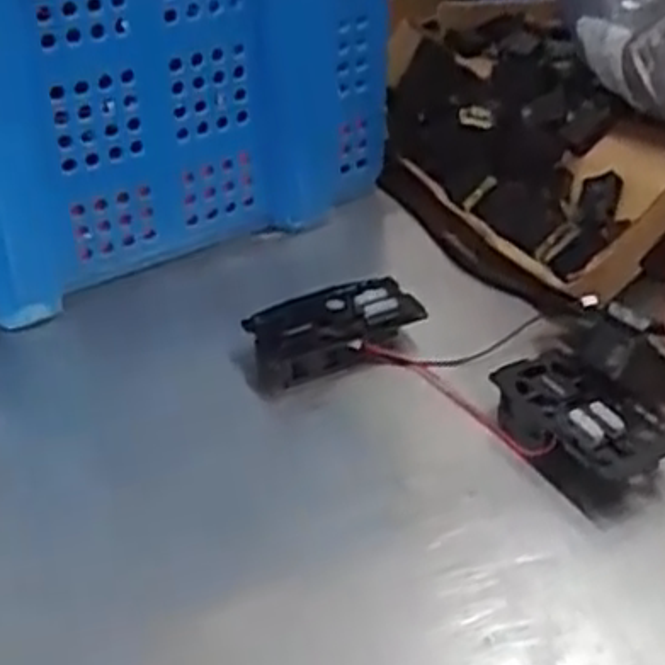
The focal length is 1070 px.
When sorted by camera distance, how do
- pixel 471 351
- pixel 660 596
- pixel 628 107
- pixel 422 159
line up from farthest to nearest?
pixel 422 159, pixel 628 107, pixel 471 351, pixel 660 596

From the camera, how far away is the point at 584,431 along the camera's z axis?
48.8 cm

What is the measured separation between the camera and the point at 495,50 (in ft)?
2.49

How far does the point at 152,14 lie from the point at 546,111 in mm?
254

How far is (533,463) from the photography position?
1.697 feet

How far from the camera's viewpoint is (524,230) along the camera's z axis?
64.8 cm

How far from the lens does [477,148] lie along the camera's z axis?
27.82 inches

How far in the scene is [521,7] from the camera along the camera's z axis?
0.78 m

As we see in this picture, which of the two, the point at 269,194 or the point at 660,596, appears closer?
the point at 660,596

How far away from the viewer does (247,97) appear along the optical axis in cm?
64.5

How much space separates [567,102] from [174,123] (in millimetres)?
242

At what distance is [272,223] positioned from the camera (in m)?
0.71

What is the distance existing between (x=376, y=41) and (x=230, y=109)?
3.85 inches

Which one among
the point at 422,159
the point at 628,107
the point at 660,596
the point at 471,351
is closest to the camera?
the point at 660,596

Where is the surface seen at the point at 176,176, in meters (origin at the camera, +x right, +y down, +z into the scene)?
(-0.096, -0.096, 0.654)

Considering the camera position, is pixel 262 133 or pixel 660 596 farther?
pixel 262 133

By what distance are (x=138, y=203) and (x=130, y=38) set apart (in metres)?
0.10

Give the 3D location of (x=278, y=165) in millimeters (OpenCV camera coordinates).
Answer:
(-35, -107, 683)

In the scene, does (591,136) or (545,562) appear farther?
(591,136)

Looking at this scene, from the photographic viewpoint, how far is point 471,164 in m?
0.70

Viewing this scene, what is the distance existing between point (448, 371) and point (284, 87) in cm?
20.6

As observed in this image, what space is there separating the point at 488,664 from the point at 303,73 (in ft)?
1.24

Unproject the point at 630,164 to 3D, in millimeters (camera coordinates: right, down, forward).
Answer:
(176, -100, 631)
